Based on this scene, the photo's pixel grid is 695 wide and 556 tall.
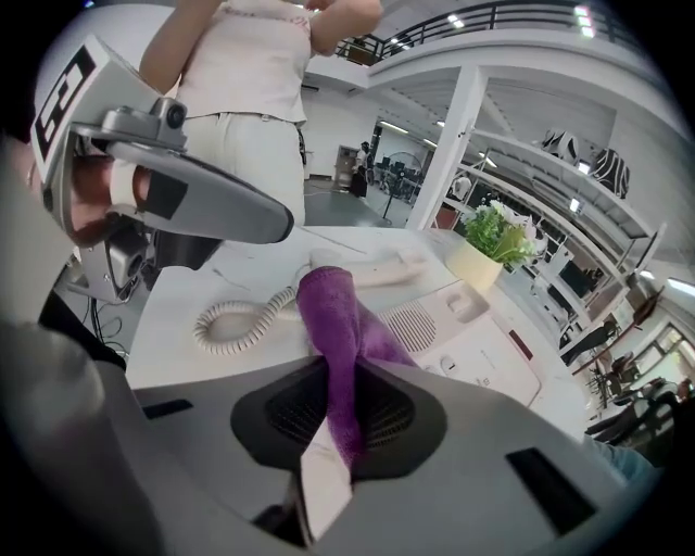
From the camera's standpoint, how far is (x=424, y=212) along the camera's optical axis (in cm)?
184.5

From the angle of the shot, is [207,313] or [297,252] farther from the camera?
[297,252]

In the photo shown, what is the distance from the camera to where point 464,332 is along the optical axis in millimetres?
138

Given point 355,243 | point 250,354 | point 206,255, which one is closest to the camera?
point 206,255

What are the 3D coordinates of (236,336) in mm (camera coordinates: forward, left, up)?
(143, 112, -61)

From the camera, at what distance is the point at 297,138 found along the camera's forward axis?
11.19 inches

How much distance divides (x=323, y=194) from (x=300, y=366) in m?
3.944

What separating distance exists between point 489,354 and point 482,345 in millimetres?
11

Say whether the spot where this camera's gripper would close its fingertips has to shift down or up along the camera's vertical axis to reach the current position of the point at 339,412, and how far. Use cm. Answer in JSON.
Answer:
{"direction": "down", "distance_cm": 3.3}

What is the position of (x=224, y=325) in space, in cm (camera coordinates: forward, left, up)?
(14.6, 12.9, -5.2)

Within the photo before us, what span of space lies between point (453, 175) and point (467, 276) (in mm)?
1911

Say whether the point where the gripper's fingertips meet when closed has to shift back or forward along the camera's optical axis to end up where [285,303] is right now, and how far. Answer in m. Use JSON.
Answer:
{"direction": "forward", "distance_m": 0.065}

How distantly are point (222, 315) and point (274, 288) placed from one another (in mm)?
73

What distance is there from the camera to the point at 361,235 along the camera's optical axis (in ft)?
1.281

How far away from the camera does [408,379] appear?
66mm

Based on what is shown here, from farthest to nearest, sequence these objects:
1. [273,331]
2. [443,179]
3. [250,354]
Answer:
[443,179]
[273,331]
[250,354]

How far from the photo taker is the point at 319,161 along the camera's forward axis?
4030 millimetres

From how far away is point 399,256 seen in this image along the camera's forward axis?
26.6cm

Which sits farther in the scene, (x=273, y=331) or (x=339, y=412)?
(x=273, y=331)

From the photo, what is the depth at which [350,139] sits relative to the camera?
3828 millimetres

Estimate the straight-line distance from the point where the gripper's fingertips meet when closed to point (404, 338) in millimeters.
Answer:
68

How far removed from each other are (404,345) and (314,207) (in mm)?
2987

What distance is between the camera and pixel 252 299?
18.5 cm

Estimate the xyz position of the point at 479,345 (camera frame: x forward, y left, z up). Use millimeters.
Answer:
(126, -129, -68)

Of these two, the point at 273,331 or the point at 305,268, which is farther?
the point at 305,268

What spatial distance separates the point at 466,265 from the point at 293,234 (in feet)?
1.243

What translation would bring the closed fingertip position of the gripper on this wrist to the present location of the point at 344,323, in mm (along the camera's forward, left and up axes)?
(-4, -6, 23)
